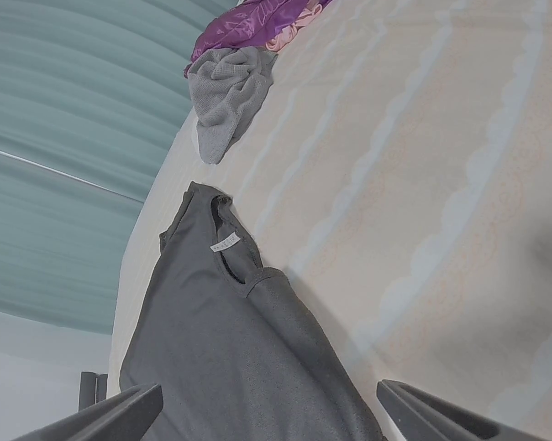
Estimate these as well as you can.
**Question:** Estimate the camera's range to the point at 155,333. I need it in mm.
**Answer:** The estimated depth of the point at 155,333 from the camera is 358 millimetres.

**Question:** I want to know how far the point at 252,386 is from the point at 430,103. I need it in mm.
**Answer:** The distance of the point at 252,386 from the point at 430,103 is about 243 millimetres.

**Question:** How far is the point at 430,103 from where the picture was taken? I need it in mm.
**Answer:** Relative to the camera, the point at 430,103 sits at a depth of 143 millimetres.

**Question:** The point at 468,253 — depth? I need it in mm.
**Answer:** The estimated depth of the point at 468,253 from the camera is 96 millimetres.

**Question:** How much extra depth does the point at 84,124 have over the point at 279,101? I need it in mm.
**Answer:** Behind the point at 279,101, at a greater camera distance, sits the point at 84,124, by 872 millimetres.

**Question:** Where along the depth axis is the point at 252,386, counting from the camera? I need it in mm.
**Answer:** The depth of the point at 252,386 is 152 millimetres.

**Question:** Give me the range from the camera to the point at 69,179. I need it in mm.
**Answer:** Along the camera's viewing axis, the point at 69,179 is 1288 millimetres out.

